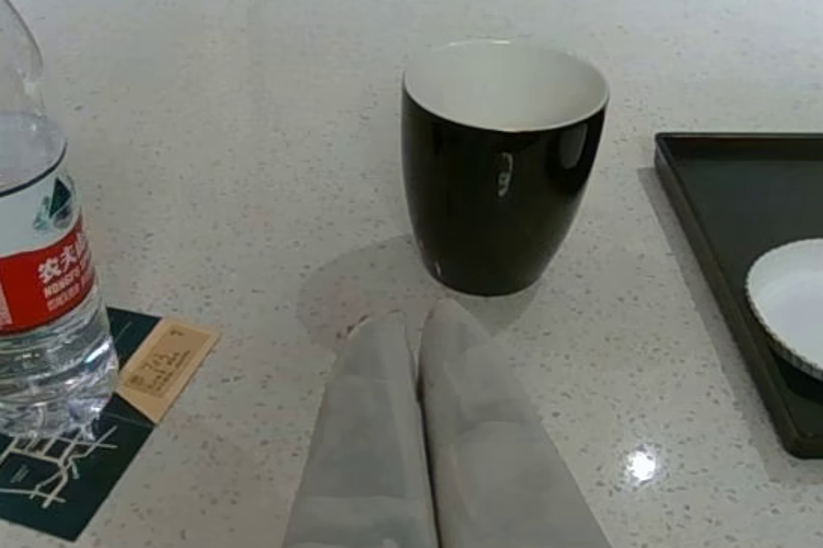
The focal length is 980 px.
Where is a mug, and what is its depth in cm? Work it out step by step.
Pixel: (507, 100)
Edges: (497, 293), (507, 40)
Size in the image = √((507 - 497)² + (293 - 40)²) = 253 px
Real size ≈ 12.3 cm
Distance = focal length × real size / size in the image = 980 × 12.3 / 253 = 47.6 cm
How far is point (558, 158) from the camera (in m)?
0.419
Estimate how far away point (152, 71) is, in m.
0.682
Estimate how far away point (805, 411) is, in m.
0.419
